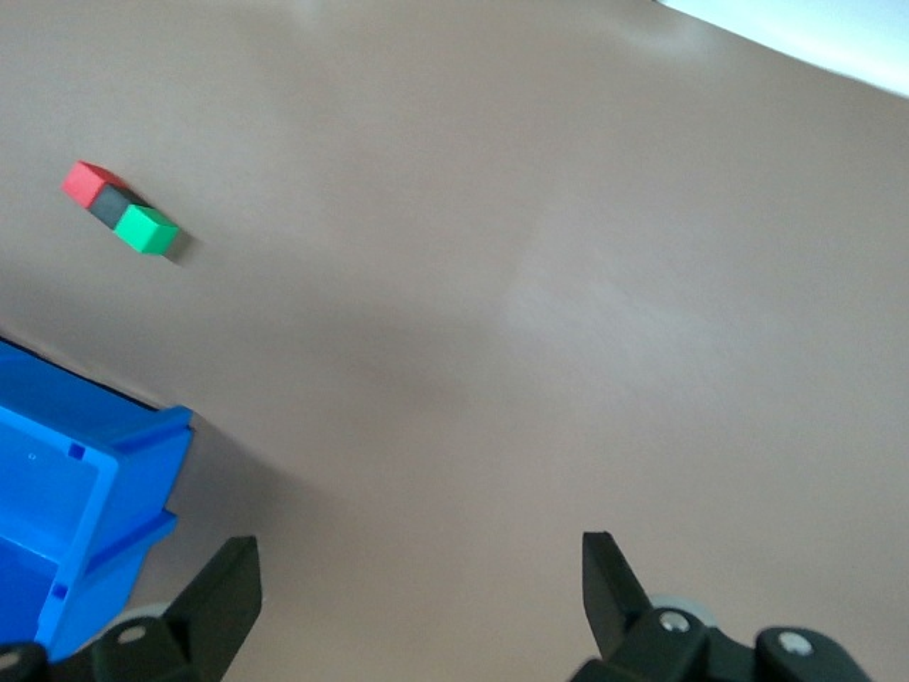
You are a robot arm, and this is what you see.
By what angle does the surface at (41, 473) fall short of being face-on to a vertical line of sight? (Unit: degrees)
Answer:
0
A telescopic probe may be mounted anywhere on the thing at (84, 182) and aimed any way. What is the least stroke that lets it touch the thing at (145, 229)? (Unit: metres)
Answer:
0.032
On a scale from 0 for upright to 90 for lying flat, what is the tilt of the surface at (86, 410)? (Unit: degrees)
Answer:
4
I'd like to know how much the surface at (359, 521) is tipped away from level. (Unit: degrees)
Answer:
0
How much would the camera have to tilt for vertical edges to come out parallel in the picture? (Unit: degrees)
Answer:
83
